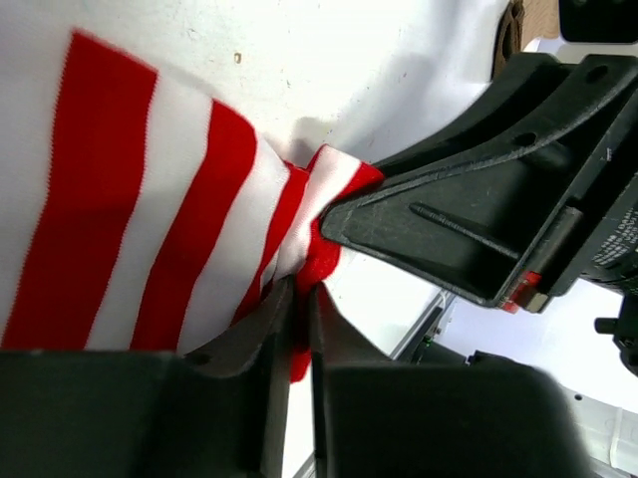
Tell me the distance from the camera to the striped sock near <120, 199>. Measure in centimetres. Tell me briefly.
I'd estimate 9.3cm.

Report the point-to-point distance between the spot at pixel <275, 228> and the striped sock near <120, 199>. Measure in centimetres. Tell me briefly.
~5.4cm

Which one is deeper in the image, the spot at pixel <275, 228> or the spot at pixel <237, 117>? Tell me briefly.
It's the spot at pixel <275, 228>.

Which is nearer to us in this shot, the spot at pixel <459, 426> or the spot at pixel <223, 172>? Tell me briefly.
The spot at pixel <459, 426> sits closer.

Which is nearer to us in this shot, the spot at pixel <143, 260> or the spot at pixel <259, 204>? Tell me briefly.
Looks like the spot at pixel <143, 260>.

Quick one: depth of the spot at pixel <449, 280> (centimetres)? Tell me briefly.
Around 15.6cm.

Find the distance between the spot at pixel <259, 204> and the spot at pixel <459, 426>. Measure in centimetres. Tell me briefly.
It's about 10.4cm.

